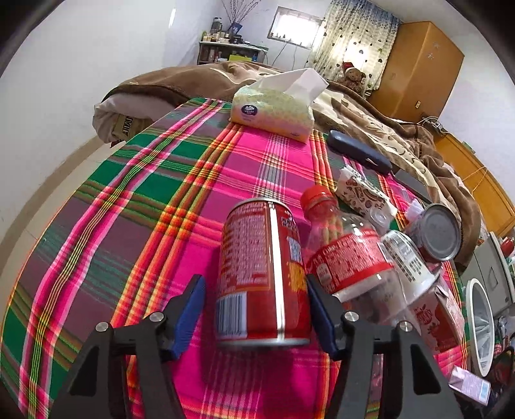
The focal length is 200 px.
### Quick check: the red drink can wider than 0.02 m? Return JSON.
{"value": true}

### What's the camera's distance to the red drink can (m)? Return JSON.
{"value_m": 0.089}

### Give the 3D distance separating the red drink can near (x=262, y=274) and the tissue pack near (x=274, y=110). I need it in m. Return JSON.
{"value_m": 0.273}

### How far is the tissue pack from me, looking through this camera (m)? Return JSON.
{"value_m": 0.270}

